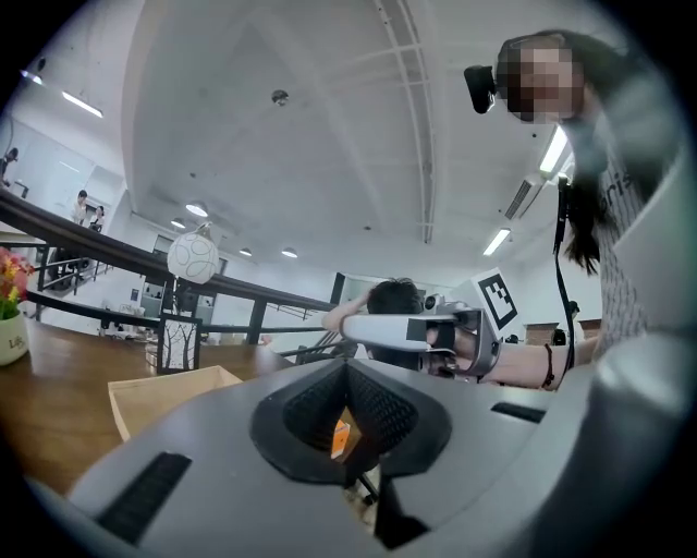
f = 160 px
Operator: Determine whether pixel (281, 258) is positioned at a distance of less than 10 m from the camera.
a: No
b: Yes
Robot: b: Yes
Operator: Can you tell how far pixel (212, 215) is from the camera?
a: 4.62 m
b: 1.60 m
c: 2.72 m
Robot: a: 4.62 m
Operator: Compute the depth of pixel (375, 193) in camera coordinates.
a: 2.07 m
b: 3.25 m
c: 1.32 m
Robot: b: 3.25 m
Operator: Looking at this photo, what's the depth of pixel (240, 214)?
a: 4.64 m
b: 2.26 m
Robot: a: 4.64 m
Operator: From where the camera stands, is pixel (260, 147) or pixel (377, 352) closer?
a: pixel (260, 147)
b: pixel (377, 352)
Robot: b: pixel (377, 352)
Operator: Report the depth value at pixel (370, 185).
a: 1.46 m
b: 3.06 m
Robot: b: 3.06 m
